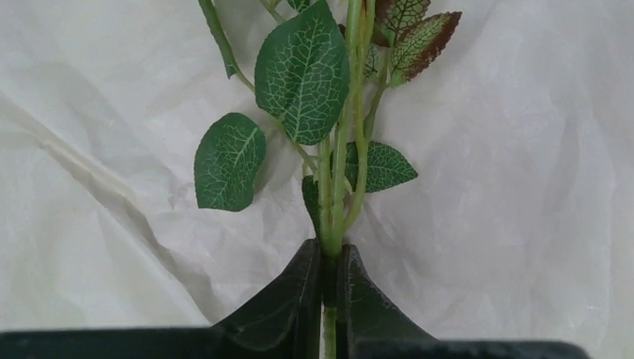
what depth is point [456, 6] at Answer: 13.3 centimetres
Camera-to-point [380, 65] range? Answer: 12.9 centimetres
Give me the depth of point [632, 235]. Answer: 13.4 centimetres
